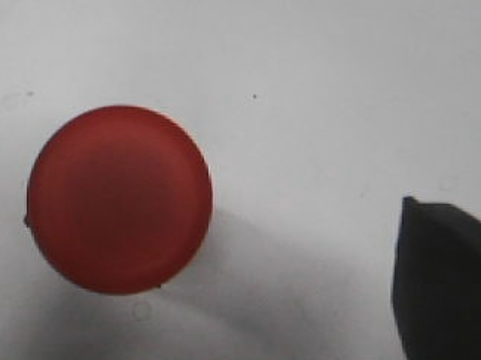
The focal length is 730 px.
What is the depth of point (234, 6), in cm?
24.6
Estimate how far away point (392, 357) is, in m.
0.22
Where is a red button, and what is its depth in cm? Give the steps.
Position in the image: (119, 180)
Opposite edges: (53, 266), (185, 134)
Apparent size = sqrt((185 - 53)**2 + (266 - 134)**2) = 187 px
Physical size ~ 3.8 cm
Distance from the camera = focal length * physical size / apparent size = 730 * 3.8 / 187 = 14.8 cm
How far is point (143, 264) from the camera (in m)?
0.15
